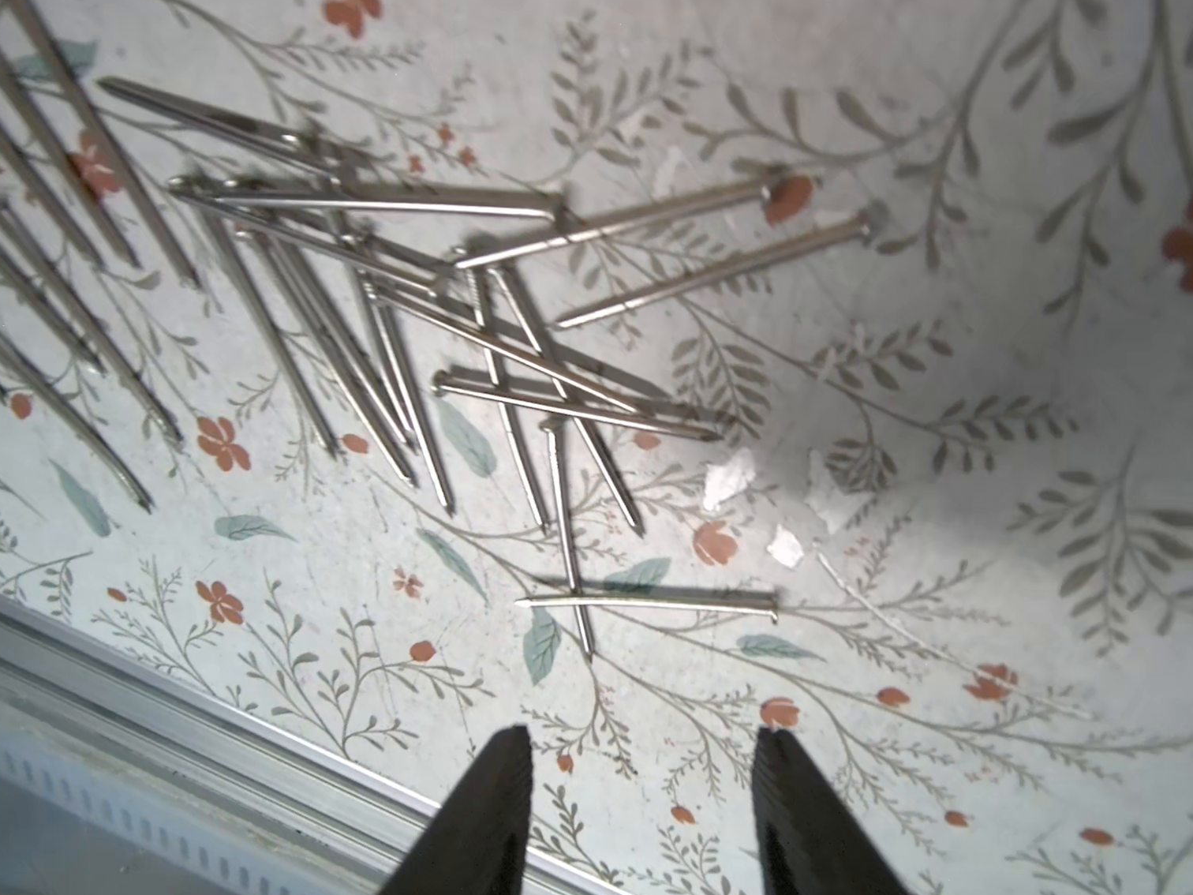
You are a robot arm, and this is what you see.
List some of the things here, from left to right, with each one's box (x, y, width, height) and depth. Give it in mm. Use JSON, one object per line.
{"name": "silver metal nail", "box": [96, 77, 235, 97], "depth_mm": 128}
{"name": "silver metal nail", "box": [168, 183, 265, 112], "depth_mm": 132}
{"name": "silver metal nail", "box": [200, 212, 139, 246], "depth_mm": 140}
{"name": "silver metal nail", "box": [209, 185, 354, 37], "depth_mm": 122}
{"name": "silver metal nail", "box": [239, 230, 178, 257], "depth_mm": 150}
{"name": "silver metal nail", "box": [453, 173, 331, 97], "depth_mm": 117}
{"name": "silver metal nail", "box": [463, 270, 85, 263], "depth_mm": 129}
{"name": "silver metal nail", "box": [487, 264, 158, 273], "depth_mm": 129}
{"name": "silver metal nail", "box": [540, 416, 55, 248], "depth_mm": 137}
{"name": "silver metal nail", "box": [551, 212, 319, 117], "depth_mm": 109}

